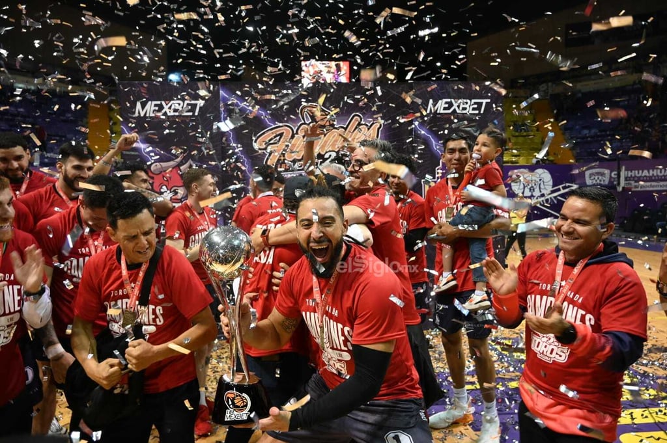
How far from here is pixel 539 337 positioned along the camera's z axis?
2564 millimetres

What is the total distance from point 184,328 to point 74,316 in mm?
623

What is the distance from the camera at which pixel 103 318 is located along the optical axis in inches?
123

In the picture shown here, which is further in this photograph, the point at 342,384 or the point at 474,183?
the point at 474,183

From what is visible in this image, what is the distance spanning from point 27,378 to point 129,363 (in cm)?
104

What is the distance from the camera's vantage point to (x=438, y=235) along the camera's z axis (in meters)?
4.30

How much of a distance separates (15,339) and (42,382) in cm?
110

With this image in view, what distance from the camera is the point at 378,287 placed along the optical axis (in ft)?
7.91

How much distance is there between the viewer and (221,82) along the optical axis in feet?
22.2

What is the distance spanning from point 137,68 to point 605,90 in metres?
15.7

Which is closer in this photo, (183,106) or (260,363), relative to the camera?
(260,363)

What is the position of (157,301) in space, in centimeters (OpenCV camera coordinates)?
(-96, 43, 279)

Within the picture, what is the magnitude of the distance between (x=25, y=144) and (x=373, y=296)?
3.37 m

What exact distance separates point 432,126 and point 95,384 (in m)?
5.31

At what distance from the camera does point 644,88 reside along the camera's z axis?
16.5 metres

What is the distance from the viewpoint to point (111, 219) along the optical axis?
278 centimetres

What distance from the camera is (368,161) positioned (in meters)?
3.84

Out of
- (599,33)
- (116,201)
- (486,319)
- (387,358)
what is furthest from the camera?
(599,33)

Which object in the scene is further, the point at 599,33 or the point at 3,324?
the point at 599,33

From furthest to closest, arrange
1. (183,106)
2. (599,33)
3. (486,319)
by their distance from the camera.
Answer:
(599,33)
(183,106)
(486,319)

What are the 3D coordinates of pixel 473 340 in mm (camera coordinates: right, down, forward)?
(1087, 928, 4000)

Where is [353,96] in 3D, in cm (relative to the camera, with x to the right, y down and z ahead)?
(27, -167, 688)

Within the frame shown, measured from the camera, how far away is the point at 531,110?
22266mm
